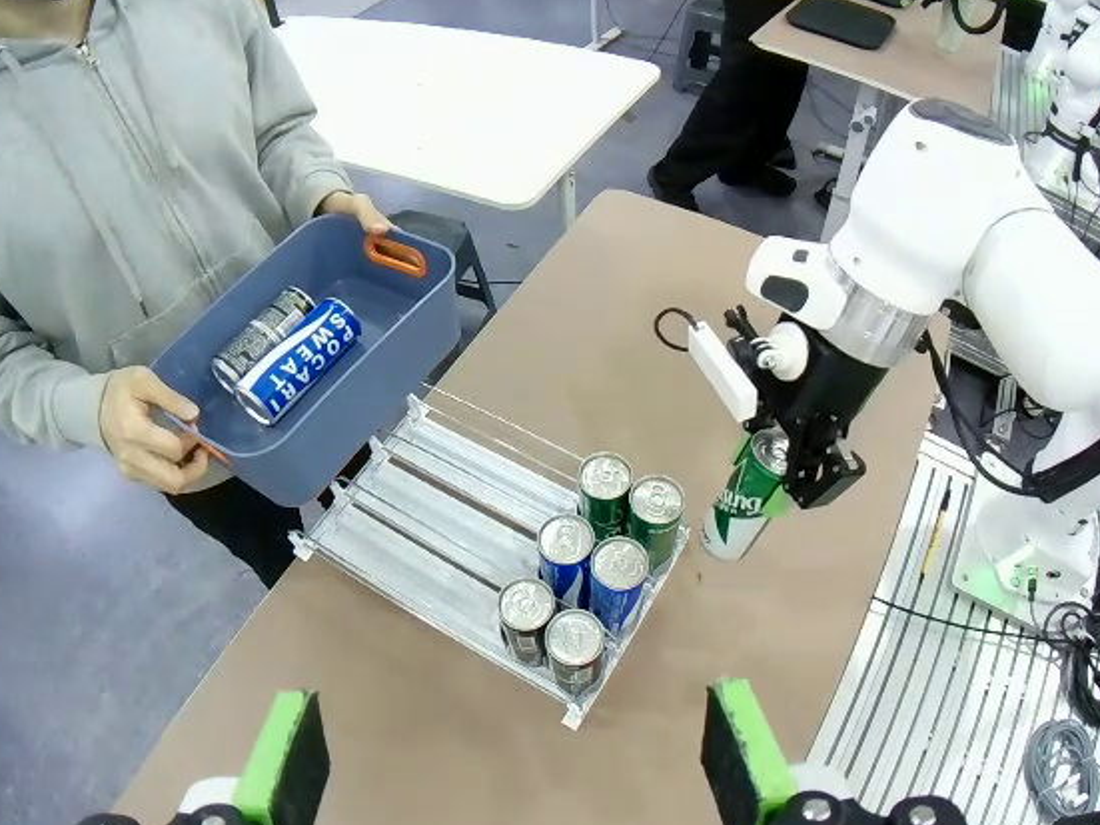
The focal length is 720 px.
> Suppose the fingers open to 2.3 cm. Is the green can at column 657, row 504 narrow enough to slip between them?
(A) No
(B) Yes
A
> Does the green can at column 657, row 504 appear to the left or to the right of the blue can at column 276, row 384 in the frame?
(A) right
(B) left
A
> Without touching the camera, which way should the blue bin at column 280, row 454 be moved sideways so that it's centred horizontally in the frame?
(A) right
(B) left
A
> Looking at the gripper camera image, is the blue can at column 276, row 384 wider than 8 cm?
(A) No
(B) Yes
A
